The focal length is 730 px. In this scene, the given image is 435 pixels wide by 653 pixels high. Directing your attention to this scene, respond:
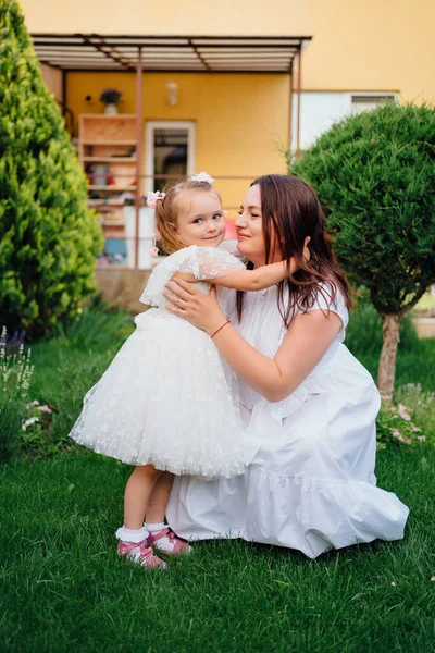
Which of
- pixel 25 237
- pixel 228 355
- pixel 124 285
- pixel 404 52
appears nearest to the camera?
pixel 228 355

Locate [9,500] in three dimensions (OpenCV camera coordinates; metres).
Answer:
(-0.89, 0.74, 3.13)

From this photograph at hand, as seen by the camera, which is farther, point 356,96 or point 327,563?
point 356,96

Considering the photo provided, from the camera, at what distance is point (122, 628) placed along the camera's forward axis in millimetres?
2150

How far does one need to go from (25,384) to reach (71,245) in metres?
2.36

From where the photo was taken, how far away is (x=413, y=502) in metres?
3.20

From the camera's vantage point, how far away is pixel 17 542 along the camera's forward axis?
271 cm

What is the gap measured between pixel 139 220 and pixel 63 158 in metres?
4.75

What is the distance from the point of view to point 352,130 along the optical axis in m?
4.27

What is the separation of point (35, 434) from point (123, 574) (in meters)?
1.60

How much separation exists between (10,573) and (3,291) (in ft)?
11.4

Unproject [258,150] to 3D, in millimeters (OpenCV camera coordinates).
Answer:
(647, -2785, 11570)

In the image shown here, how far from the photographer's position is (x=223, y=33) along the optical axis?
10953 millimetres

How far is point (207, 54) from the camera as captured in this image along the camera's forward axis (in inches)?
414

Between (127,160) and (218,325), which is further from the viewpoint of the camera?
(127,160)

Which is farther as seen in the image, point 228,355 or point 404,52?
point 404,52

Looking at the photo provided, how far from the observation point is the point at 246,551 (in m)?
2.70

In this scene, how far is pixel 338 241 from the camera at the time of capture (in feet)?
13.7

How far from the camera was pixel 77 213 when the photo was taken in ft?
20.5

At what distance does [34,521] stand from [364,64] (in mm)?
9707

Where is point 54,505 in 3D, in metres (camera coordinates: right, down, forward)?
(-0.69, 0.76, 3.11)

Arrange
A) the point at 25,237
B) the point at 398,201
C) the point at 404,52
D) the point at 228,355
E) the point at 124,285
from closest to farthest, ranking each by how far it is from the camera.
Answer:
1. the point at 228,355
2. the point at 398,201
3. the point at 25,237
4. the point at 124,285
5. the point at 404,52

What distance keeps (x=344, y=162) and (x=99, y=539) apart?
2491mm
